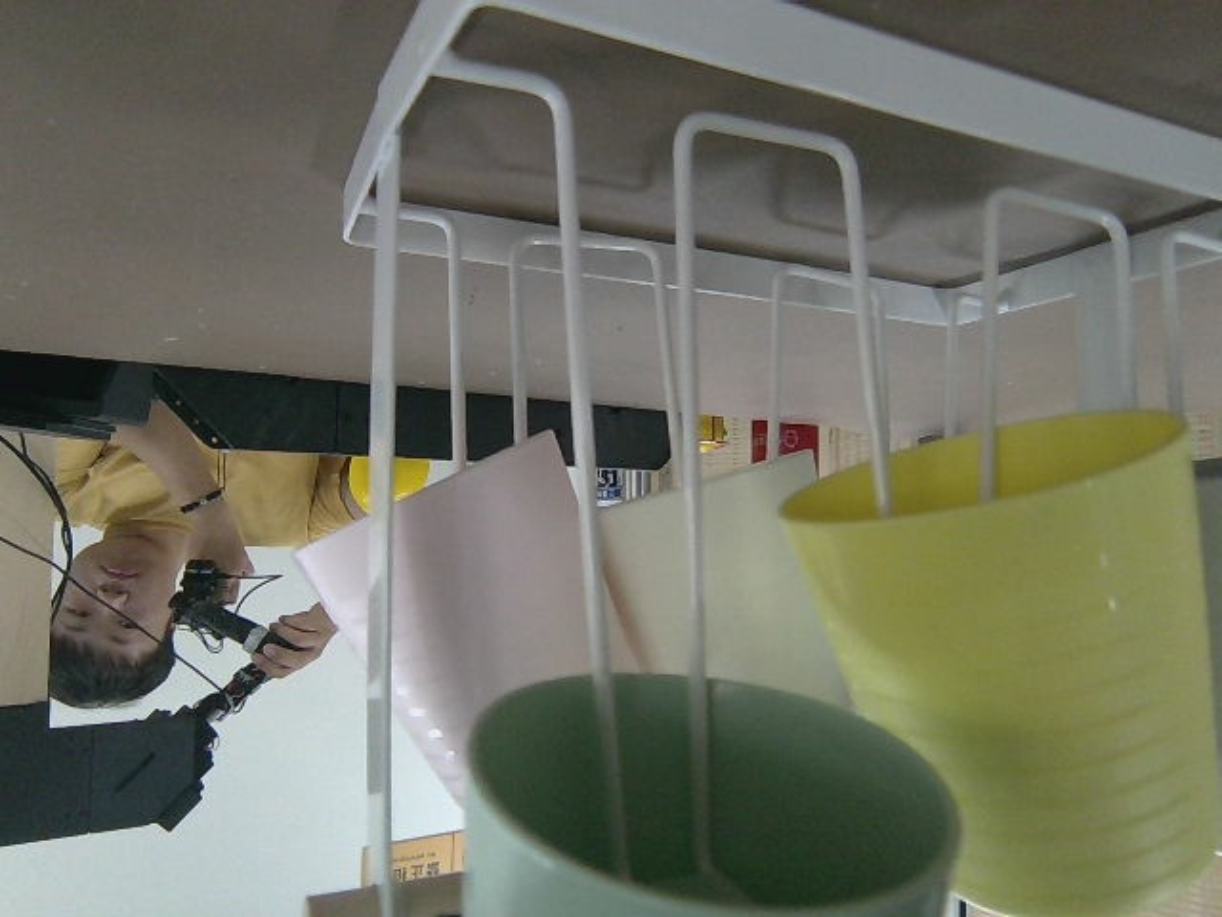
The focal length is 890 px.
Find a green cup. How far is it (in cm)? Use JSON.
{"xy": [833, 820], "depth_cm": 16.0}
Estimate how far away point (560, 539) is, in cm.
21.8
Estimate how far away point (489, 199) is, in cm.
25.0
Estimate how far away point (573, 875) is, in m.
0.115
